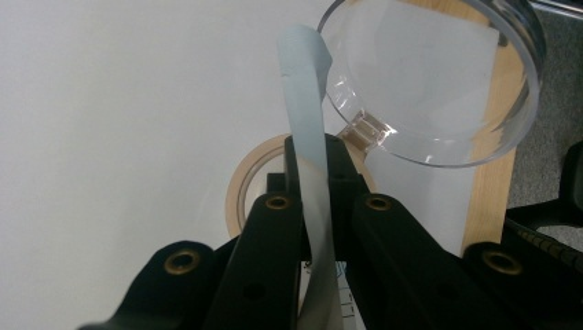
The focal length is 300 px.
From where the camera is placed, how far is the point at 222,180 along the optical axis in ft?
0.812

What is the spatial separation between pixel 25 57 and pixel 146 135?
130mm

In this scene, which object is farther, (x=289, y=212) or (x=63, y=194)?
(x=63, y=194)

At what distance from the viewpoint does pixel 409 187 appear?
0.253m

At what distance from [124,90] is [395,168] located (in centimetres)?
24.3

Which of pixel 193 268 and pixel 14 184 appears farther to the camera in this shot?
pixel 14 184

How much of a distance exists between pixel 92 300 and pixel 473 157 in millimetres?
273

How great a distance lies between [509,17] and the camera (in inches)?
2.88

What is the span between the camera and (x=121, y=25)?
10.50 inches

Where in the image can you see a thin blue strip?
[307,138]

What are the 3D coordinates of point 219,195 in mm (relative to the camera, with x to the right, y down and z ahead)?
(-59, 25, 245)

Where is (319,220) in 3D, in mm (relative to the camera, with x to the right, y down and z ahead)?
(8, 16, 86)

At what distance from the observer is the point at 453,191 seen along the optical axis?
0.254 meters

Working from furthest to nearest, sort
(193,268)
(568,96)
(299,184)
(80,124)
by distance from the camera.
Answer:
(568,96) > (80,124) > (299,184) > (193,268)

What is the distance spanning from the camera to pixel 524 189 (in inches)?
37.30

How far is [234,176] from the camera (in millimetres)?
155

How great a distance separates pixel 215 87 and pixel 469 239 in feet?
0.838

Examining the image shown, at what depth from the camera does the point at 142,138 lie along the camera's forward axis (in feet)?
0.823
